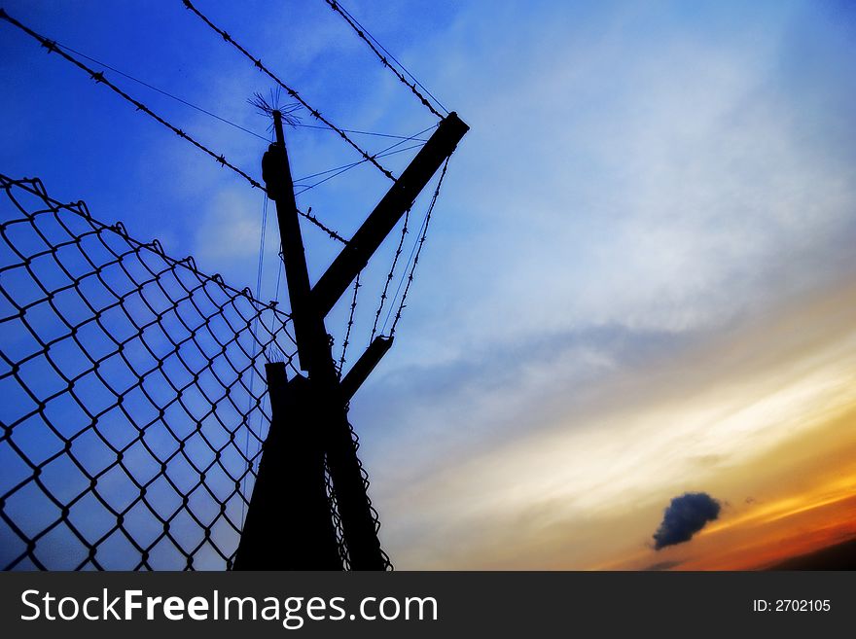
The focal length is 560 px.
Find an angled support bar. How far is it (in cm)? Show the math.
Pixel: (387, 213)
Opposite edges: (315, 310), (459, 118)
Apparent size = sqrt((459 - 315)^2 + (310 - 118)^2) = 240 px
Actual size: about 45.0 cm
Depth = focal length * actual size / apparent size = 560 * 45.0 / 240 = 105.0 cm
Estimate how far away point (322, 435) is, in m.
0.905
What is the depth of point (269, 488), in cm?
79.5
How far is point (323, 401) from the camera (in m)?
0.927
